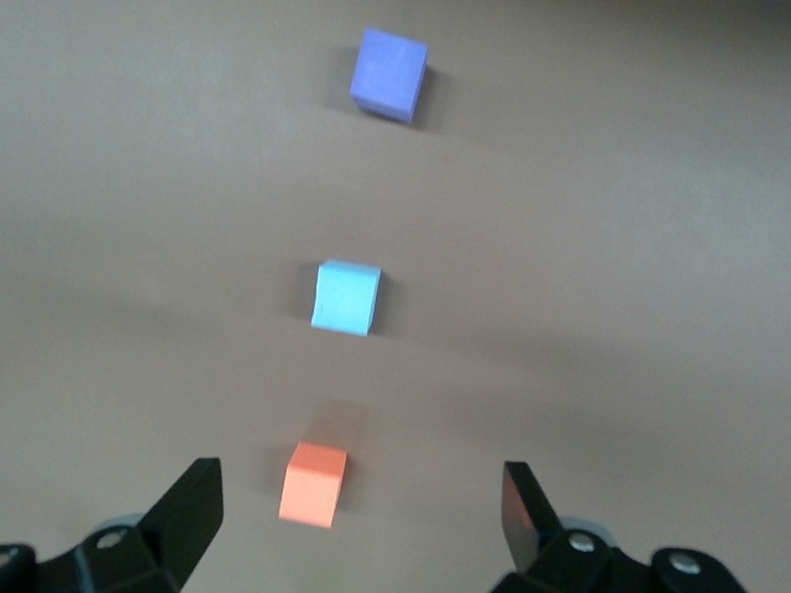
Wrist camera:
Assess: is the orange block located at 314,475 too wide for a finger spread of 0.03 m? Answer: Yep
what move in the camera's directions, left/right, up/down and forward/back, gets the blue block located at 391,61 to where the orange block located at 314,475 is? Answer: Left 0.085 m / down 0.414 m / forward 0.084 m
